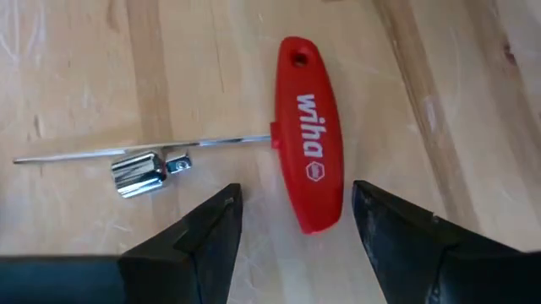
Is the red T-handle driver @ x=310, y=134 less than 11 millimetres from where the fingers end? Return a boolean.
false
